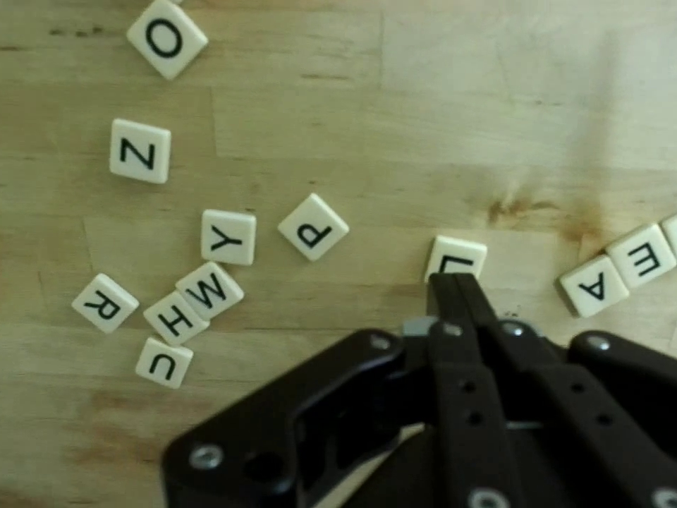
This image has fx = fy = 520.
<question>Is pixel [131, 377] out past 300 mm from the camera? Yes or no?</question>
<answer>No</answer>
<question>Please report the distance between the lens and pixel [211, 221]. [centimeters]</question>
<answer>18.5</answer>
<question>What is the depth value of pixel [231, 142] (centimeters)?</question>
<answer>17.8</answer>
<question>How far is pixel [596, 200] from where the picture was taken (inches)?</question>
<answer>7.0</answer>
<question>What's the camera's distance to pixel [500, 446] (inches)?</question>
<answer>3.1</answer>
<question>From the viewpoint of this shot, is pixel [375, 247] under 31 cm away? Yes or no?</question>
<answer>Yes</answer>
